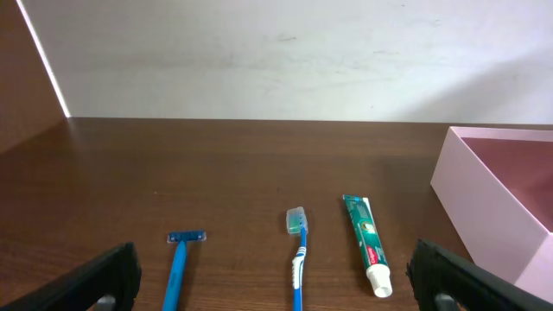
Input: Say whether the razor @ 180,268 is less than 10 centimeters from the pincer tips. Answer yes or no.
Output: No.
